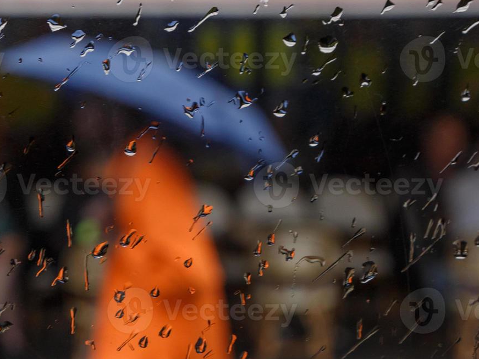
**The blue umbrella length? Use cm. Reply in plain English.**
Taking its longest dimension, the blue umbrella measures about 97 cm.

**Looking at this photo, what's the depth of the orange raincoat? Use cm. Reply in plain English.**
Relative to the camera, the orange raincoat sits at a depth of 273 cm.

